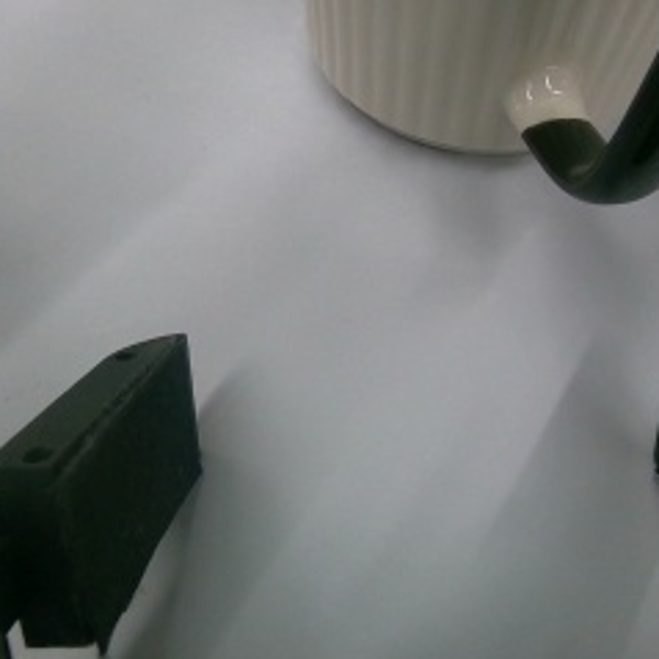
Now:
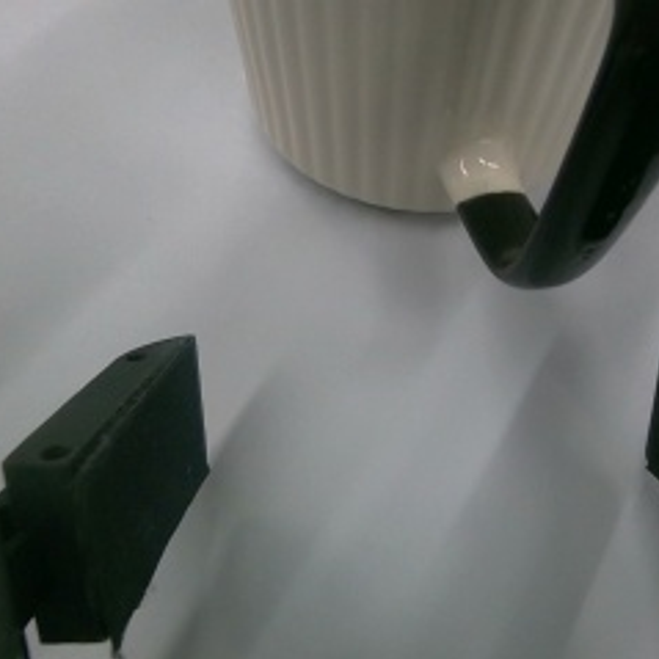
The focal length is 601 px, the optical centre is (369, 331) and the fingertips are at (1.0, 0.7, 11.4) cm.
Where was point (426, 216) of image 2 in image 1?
[482, 158]
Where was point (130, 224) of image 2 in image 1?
[180, 158]
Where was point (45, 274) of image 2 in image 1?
[93, 202]
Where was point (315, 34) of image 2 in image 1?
out of view
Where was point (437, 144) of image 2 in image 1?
[505, 70]
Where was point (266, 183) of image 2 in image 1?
[319, 121]
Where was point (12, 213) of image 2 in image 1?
[66, 141]
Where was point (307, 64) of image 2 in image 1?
out of view
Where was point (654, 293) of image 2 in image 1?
out of view
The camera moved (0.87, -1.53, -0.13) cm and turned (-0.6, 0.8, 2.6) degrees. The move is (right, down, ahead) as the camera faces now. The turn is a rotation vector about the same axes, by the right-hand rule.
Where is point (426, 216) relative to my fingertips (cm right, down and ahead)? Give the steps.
In image 1: (482, 158)
Lens distortion: small
With the camera's turn undone = (482, 158) rotated by (0.6, -0.8, -2.6) degrees = (466, 147)
Shift in y = 147 − 216 = -69 px
Pixels from centre = 147 − 331 = -184 px
Depth = (focal length × move down − pixels from centre × move ahead) ÷ shift = (601 × (-1.53) − (-184) × (-0.13)) ÷ (-69) = (-919.53 − 23.92) ÷ (-69) = -943.45 ÷ (-69) = 13.7 cm
Right of the camera = (x − centre x) × depth ÷ focal length = (426 − 369) × 13.7 ÷ 601 = 1.3 cm
Down from the camera = (y − centre y) × depth ÷ focal length = (216 − 331) × 13.7 ÷ 601 = -2.6 cm
Offset = (right, down, depth) − fingertips = (1.3, -2.6, 13.7) − (1.0, 0.7, 11.4) = (0.3, -3.3, 2.3) cm
Would the fingertips close on that exact spot? no
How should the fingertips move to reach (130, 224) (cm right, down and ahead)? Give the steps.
In image 1: (180, 158)
Lens distortion: small
With the camera's turn undone = (180, 158) rotated by (0.6, -0.8, -2.6) degrees = (162, 159)
Shift in y = 159 − 224 = -65 px
Pixels from centre = 159 − 331 = -172 px
Depth = (focal length × move down − pixels from centre × move ahead) ÷ shift = (601 × (-1.53) − (-172) × (-0.13)) ÷ (-65) = (-919.53 − 22.36) ÷ (-65) = -941.89 ÷ (-65) = 14.5 cm
Right of the camera = (x − centre x) × depth ÷ focal length = (130 − 369) × 14.5 ÷ 601 = -5.8 cm
Down from the camera = (y − centre y) × depth ÷ focal length = (224 − 331) × 14.5 ÷ 601 = -2.6 cm
Offset = (right, down, depth) − fingertips = (-5.8, -2.6, 14.5) − (1.0, 0.7, 11.4) = (-6.8, -3.3, 3.1) cm
Would the fingertips close on that exact spot? no
